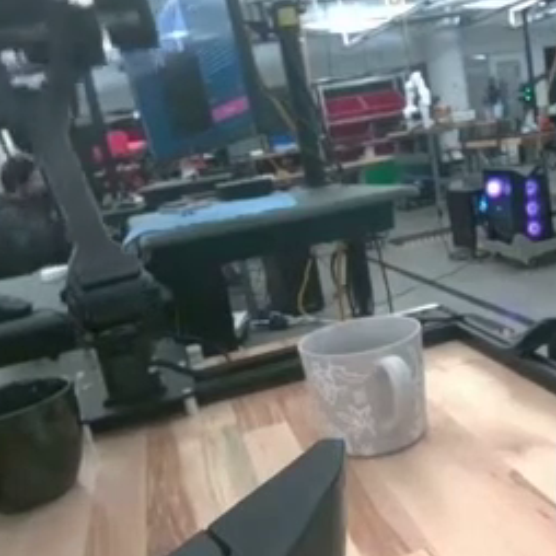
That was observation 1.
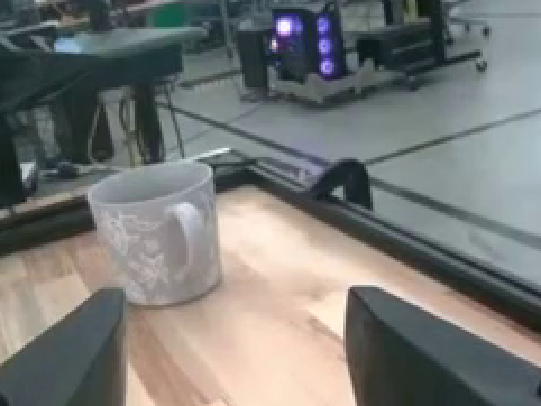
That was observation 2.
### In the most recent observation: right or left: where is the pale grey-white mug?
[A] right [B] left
B

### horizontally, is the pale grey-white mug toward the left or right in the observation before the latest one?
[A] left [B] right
B

